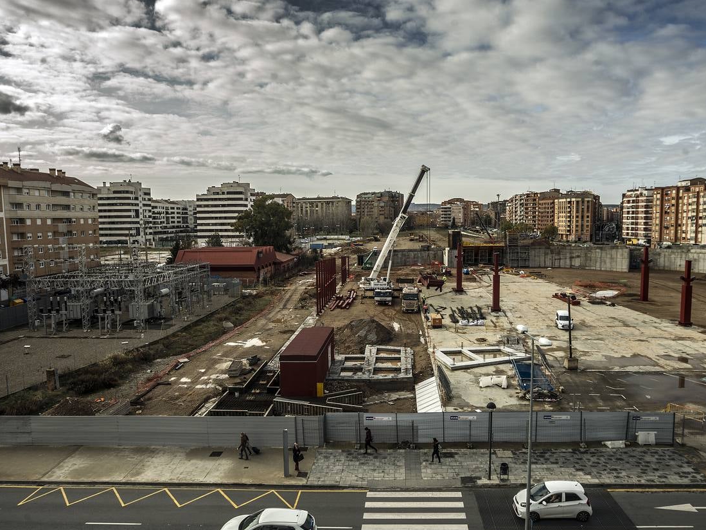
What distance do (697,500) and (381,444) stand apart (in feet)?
40.9

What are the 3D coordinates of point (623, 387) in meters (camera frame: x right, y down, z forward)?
(16.82, 7.62, 28.08)

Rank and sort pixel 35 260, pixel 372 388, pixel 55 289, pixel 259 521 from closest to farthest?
pixel 259 521, pixel 372 388, pixel 55 289, pixel 35 260

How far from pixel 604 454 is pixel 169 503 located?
18.0 metres

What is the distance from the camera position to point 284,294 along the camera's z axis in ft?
223

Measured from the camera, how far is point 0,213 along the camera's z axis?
5977 centimetres

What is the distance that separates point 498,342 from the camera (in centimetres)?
3928

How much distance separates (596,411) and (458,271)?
4118 cm

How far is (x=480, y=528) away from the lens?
1525 cm

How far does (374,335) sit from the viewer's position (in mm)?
40775

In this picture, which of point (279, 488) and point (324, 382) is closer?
point (279, 488)

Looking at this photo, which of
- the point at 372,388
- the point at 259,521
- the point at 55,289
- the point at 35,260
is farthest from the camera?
the point at 35,260

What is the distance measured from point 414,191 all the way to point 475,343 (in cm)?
3061

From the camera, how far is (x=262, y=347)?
40.4 metres

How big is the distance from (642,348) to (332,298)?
36.3m

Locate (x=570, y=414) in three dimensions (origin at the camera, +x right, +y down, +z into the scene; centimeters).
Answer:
(1011, 694, 2108)

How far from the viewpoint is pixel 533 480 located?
1816cm

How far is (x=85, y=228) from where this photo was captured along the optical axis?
249 ft

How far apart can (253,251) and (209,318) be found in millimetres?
25140

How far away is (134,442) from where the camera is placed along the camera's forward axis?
22323 millimetres

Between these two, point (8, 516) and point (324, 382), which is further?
point (324, 382)

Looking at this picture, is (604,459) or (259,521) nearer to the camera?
(259,521)

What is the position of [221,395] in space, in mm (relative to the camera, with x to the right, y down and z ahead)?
(-7990, 8012, 29139)
